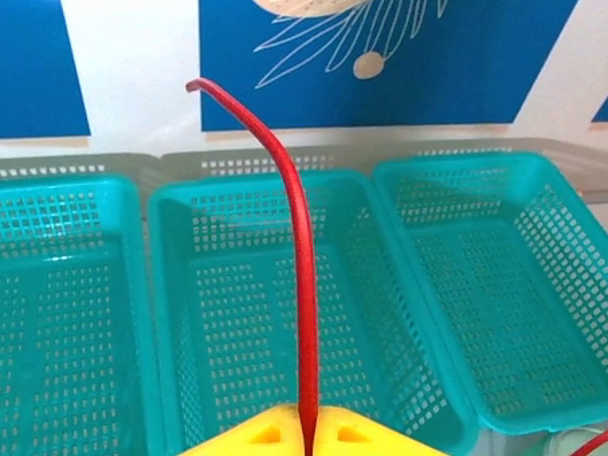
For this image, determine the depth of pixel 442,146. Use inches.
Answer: 28.6
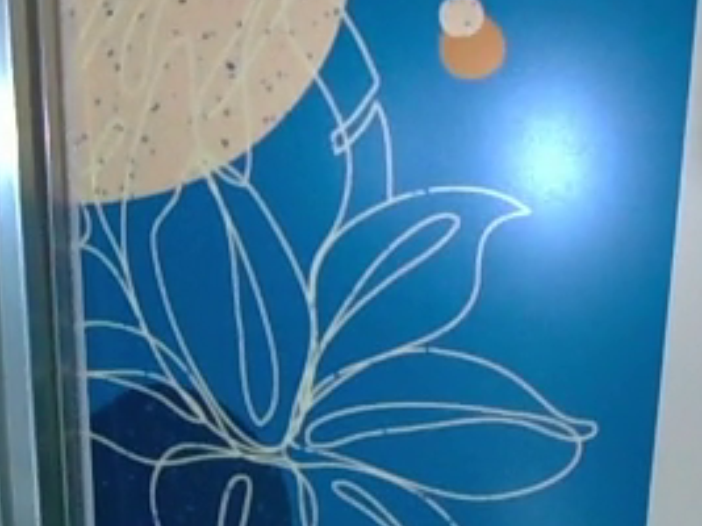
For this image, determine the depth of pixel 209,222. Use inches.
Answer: 17.7
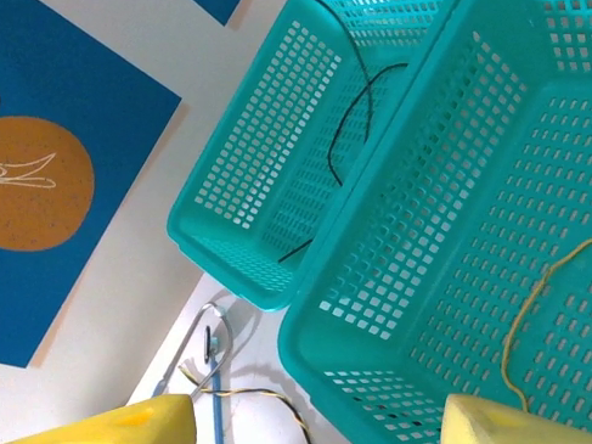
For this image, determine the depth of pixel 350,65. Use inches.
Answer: 24.3
